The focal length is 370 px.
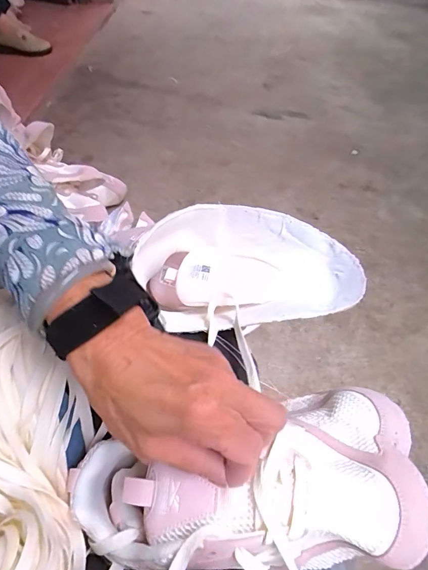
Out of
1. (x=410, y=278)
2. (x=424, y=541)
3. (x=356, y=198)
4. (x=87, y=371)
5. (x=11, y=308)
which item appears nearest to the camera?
(x=87, y=371)

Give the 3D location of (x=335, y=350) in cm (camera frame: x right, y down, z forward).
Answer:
(24.8, 13.3, 74.2)

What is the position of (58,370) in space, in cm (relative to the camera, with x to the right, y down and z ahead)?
(-11.5, 6.3, 26.9)

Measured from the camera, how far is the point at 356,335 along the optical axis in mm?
772

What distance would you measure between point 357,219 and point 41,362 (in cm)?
94.7

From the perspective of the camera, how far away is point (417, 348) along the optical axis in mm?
759

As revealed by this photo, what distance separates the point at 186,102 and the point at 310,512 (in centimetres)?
153.6

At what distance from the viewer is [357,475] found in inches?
9.36

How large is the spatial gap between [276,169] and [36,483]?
1.030 meters

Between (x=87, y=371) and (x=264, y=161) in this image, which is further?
(x=264, y=161)

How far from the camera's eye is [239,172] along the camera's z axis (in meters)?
1.121

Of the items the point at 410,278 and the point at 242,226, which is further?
the point at 410,278

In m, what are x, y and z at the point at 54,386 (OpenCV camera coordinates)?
(-0.116, 0.074, 0.265)

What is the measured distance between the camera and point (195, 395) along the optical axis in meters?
0.191

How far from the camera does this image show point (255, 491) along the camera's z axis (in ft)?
0.732

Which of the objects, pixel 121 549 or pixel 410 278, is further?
pixel 410 278

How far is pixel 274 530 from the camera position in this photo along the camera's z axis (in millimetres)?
217

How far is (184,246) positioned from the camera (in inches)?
15.99

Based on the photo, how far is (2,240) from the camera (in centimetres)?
21.4

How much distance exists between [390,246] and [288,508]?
86.6cm

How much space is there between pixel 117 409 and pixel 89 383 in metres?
0.021

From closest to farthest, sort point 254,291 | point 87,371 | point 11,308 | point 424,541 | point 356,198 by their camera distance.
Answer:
point 87,371
point 424,541
point 11,308
point 254,291
point 356,198

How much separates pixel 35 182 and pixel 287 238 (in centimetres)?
25.4
